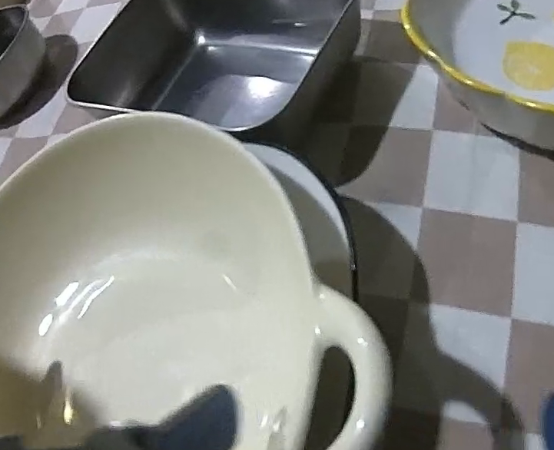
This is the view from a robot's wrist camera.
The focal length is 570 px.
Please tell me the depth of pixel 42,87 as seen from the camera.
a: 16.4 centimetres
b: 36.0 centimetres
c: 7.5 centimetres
b: 36.0 centimetres
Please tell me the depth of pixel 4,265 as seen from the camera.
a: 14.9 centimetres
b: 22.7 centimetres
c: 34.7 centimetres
b: 22.7 centimetres
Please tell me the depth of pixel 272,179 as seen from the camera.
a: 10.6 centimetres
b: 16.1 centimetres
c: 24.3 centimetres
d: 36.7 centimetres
b: 16.1 centimetres
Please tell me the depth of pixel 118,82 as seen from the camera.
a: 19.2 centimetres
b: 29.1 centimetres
b: 29.1 centimetres
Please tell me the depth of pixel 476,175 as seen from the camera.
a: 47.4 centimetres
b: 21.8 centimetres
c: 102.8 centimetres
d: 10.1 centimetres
b: 21.8 centimetres
